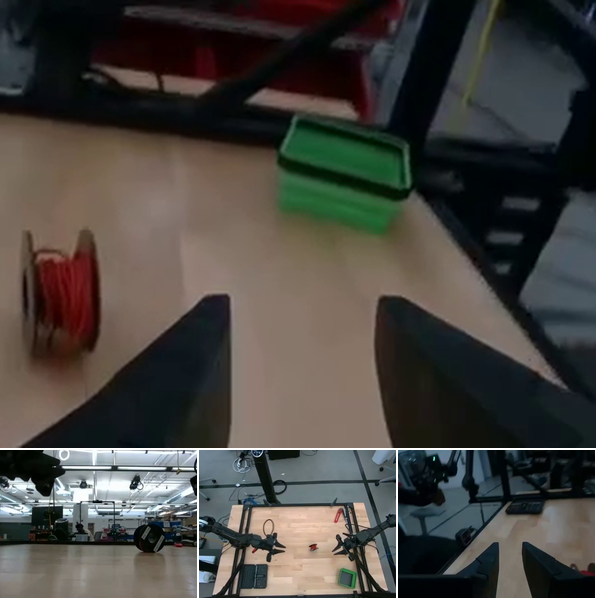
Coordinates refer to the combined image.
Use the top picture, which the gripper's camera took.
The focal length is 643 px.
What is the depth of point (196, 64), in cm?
202.1
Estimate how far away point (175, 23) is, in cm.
193.5
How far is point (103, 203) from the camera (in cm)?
50.4
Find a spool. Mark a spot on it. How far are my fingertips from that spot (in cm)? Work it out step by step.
Where the fingertips would meet: pixel (306, 328), depth ≈ 11.0 cm
Spool: pixel (64, 294), depth ≈ 32.7 cm
Forward = object depth - fingertip depth = 32.7 - 11.0 = 21.7 cm
Right of the fingertips ≈ -10.4 cm
Down from the fingertips ≈ 2.1 cm
Total distance = √(forward² + right² + down²) = √(21.7² + (-10.4)² + 2.1²) = 24.2 cm
